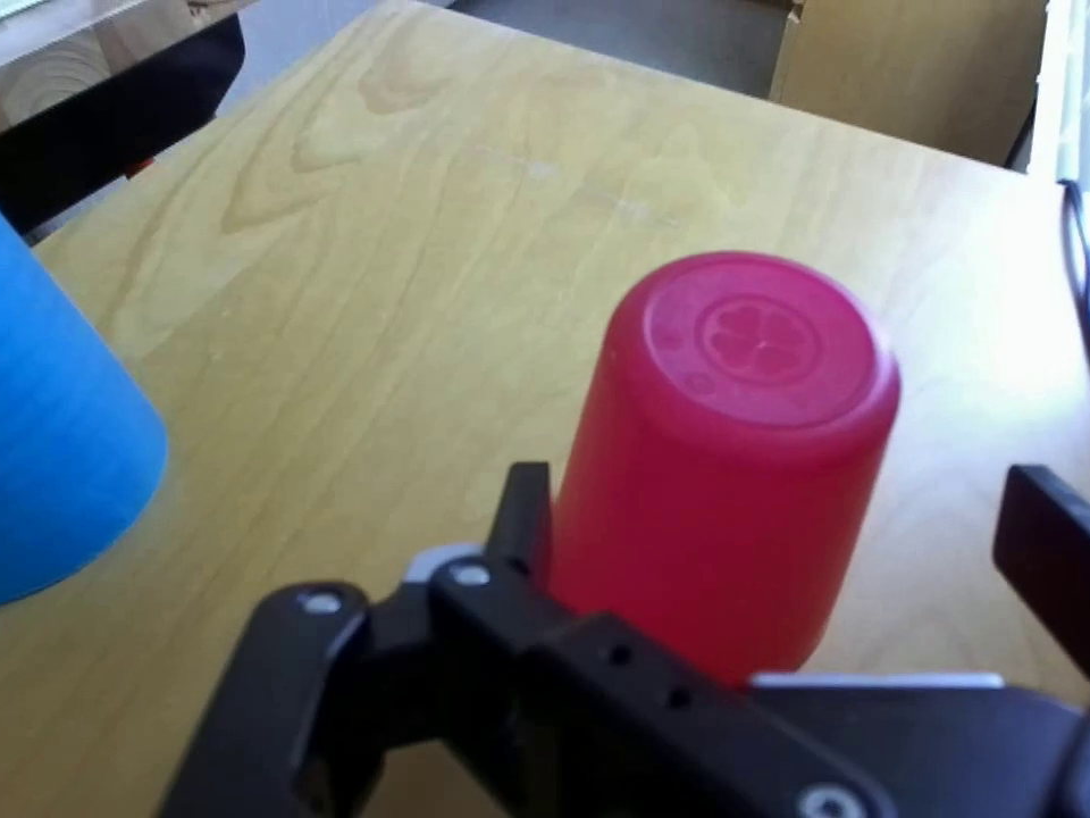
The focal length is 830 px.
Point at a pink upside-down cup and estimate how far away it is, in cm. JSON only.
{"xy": [727, 501], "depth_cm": 14.6}
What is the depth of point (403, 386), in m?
0.248
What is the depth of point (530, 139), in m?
0.335
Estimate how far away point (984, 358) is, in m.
0.276
